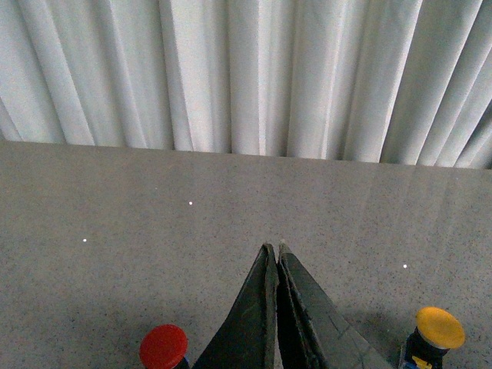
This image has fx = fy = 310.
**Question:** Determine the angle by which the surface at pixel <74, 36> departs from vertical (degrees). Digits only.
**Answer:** 10

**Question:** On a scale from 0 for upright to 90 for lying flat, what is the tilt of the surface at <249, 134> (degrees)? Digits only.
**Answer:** 8

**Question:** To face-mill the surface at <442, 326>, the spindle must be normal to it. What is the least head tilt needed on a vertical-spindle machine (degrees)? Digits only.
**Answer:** 4

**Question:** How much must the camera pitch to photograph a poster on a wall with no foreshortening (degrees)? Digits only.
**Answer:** 30

